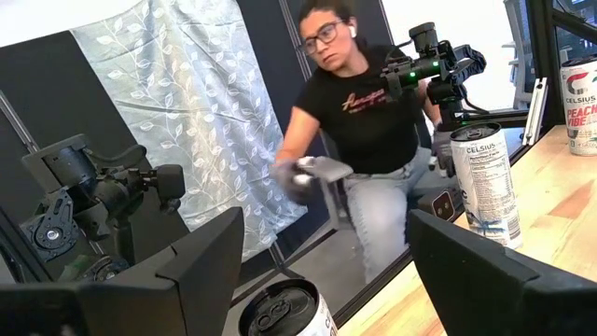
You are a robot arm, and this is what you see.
Input: How much left-right adjustment before the fingers are lined up with the can at (479, 149) (centimeters)? Answer in JSON. Positive means right.
Output: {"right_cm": 18.3}
Input: How much reach is still needed along the approach axis to get level with the can at (479, 149) (centimeters)? Answer in JSON.
Output: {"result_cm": 22.5}
